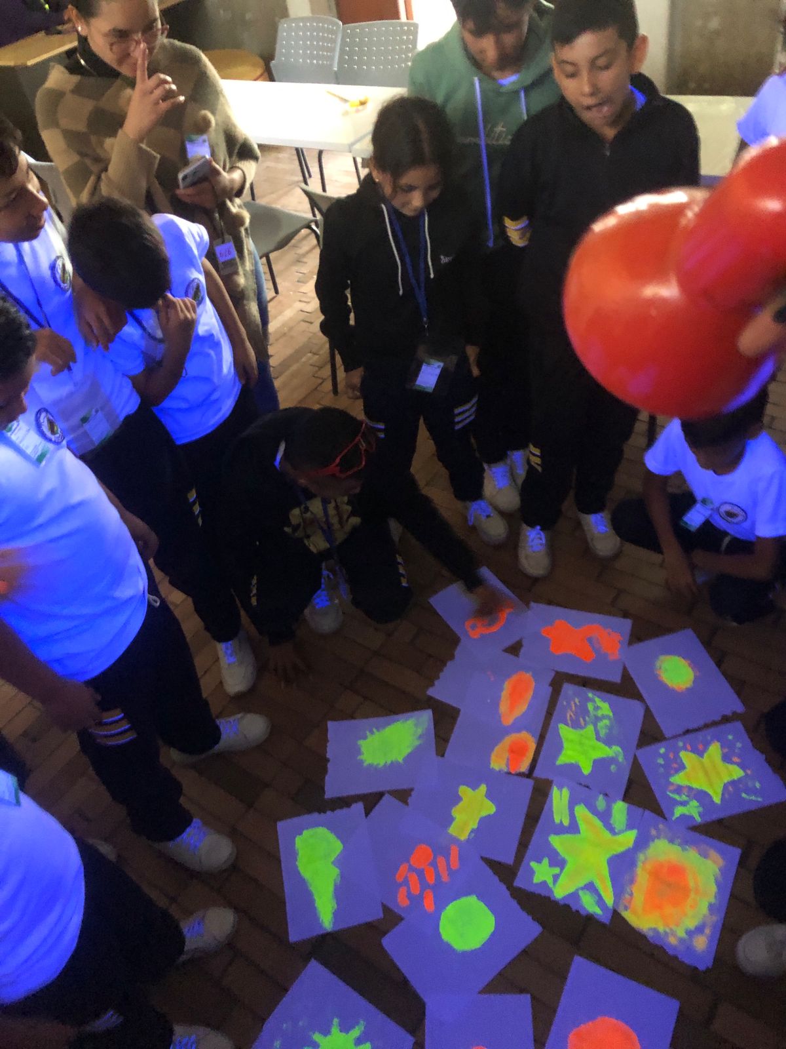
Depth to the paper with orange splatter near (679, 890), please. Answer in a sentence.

It's 1.60m away.

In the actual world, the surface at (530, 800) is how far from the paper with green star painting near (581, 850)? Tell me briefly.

Estimated: 0.13m.

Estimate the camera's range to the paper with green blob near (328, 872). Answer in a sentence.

That's 1.70m.

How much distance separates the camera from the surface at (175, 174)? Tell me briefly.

Roughly 1.85m.

